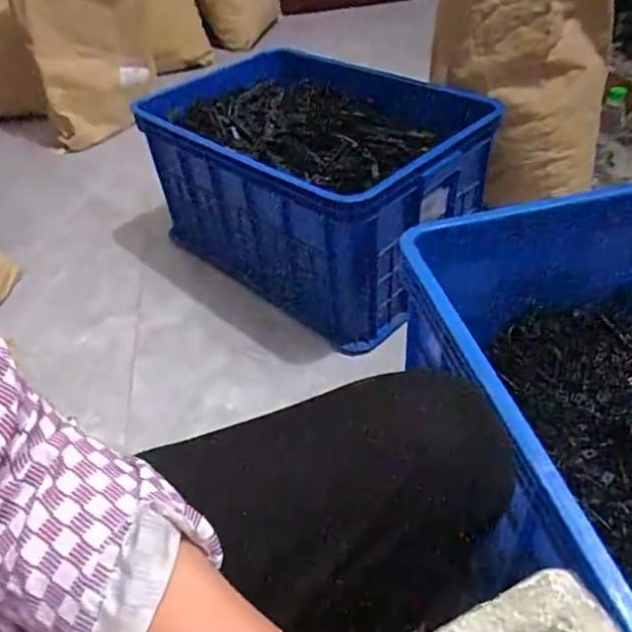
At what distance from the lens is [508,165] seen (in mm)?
1066

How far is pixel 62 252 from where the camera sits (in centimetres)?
121.7

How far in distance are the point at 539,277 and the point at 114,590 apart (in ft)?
2.07

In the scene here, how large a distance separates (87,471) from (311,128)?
0.86 m

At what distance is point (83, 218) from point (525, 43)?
1.02 m

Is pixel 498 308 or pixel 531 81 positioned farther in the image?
pixel 531 81

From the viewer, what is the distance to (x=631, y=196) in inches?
25.77

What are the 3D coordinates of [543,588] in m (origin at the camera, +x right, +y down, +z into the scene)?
(0.134, 0.161, 0.326)

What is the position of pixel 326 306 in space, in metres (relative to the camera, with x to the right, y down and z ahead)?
(0.018, -0.016, 0.947)

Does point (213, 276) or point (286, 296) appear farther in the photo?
point (213, 276)

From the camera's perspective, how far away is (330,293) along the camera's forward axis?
925 mm

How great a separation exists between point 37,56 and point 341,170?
36.66 inches

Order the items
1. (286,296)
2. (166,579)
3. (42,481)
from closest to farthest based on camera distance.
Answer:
(166,579) < (42,481) < (286,296)

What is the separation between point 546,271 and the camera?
0.71 metres

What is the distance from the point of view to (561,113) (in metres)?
1.08

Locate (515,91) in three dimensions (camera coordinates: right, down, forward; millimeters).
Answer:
(377, -425, 1048)

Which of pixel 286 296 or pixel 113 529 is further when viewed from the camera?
pixel 286 296

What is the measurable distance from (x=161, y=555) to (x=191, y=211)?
2.782ft

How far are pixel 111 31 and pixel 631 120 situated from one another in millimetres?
1264

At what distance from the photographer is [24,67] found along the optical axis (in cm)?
145.3

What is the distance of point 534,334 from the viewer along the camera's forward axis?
2.459ft

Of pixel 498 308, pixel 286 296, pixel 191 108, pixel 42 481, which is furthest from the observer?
pixel 191 108

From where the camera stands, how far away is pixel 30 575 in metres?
0.26
